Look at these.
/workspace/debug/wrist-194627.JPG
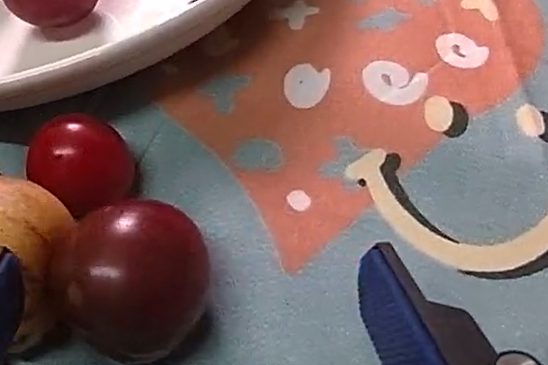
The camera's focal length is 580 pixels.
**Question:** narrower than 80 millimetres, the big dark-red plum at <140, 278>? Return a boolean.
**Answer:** true

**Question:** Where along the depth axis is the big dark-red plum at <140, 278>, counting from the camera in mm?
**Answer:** 120 millimetres

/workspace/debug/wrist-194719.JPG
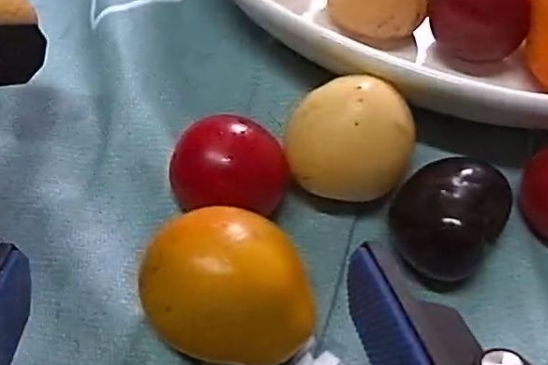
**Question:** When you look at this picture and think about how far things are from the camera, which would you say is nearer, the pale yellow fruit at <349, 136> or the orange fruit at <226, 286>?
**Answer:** the orange fruit

